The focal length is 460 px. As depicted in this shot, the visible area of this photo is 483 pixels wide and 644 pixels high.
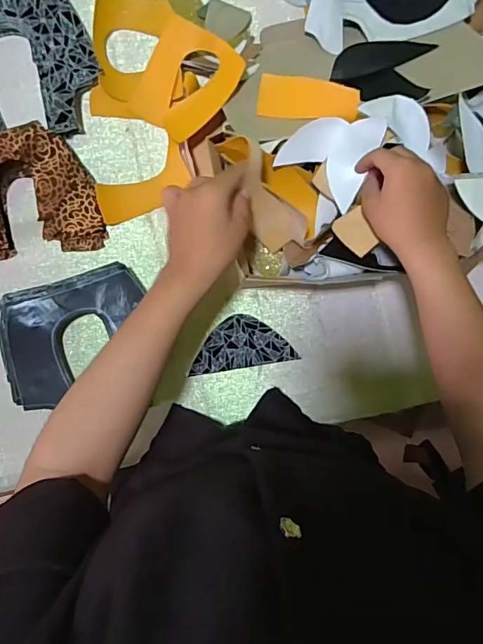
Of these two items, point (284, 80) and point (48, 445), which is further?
point (284, 80)

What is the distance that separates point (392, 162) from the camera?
43.2 centimetres

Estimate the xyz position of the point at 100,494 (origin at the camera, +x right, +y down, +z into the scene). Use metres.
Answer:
(-0.109, 0.133, 0.351)

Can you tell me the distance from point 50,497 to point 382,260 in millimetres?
397

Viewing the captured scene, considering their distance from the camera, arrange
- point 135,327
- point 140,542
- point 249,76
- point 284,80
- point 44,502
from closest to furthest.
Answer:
point 140,542 < point 44,502 < point 135,327 < point 284,80 < point 249,76

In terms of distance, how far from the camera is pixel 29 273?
1.868ft

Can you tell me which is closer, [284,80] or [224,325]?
[284,80]

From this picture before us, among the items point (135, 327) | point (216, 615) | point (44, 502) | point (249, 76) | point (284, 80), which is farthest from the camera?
point (249, 76)

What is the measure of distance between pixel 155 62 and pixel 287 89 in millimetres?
181

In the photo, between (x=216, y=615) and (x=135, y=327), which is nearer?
(x=216, y=615)

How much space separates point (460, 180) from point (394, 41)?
23.8 cm

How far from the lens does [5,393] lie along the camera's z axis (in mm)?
562

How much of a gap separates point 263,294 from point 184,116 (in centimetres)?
24.3

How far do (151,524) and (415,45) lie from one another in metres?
0.590

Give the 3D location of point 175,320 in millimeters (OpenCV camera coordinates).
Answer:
(-57, -2, 390)

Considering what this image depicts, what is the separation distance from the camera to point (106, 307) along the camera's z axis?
55.0 centimetres

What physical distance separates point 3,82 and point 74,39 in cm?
10.8

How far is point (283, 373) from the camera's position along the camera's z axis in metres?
0.591

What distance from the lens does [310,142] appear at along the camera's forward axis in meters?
0.493

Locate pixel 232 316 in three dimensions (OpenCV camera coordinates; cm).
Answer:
(-1.1, -0.7, 58.3)

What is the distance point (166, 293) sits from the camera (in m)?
0.390

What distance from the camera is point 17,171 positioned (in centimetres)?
57.4

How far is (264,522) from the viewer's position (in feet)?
0.881
